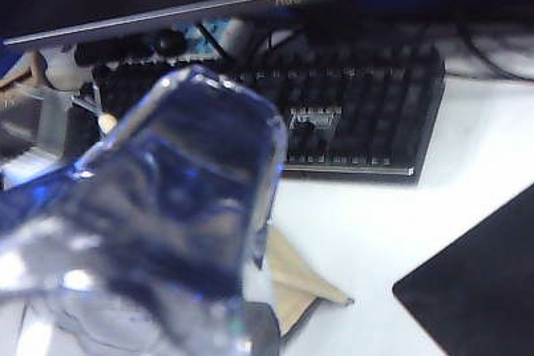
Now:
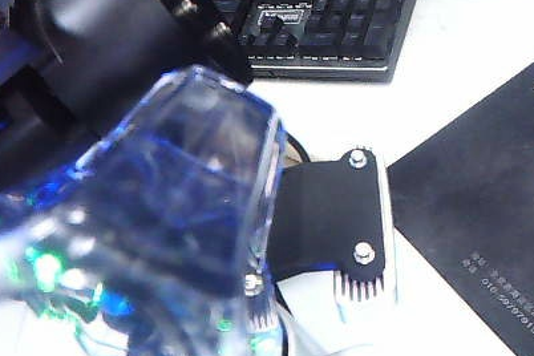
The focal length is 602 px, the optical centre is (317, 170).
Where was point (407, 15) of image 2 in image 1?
[431, 120]
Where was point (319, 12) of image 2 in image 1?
[348, 117]
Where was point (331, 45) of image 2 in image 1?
[360, 149]
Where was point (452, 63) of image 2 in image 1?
[476, 165]
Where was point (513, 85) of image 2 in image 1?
out of view
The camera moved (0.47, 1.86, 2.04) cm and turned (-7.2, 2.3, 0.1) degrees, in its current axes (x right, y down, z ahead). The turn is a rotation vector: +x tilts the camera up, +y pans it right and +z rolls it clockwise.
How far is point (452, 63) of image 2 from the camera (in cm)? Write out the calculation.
Same point in image 1: (476, 165)
Lens distortion: small
Without the rotation = (476, 165) rotated by (7.2, -2.3, -0.1) degrees = (452, 89)
Parallax in y = 89 − 63 = 26 px
Pixels from centre = 89 − 170 = -81 px
Depth = (focal length × move down − pixels from centre × move ahead) / parallax = (602 × 1.86 − (-81) × 2.04) / 26 = (1119.72 − (-165.24)) / 26 = 1284.96 / 26 = 49.4 cm
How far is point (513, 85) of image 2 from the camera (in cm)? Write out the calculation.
Same point in image 1: out of view, so can't triangulate
Depth by eye ≈ 46.8 cm
